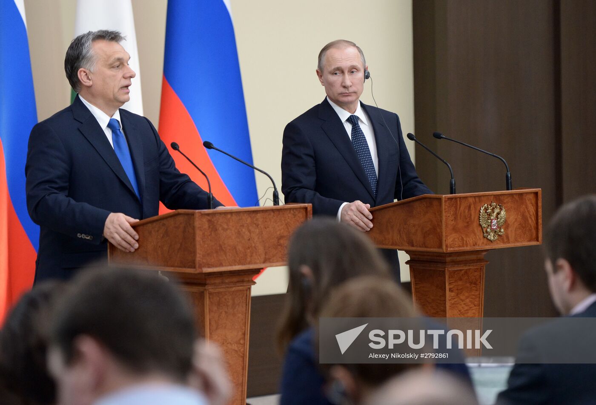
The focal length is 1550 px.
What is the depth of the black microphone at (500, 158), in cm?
732.8
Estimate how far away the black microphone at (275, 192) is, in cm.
677.3
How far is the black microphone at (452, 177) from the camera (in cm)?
722.7
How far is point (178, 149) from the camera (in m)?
6.426
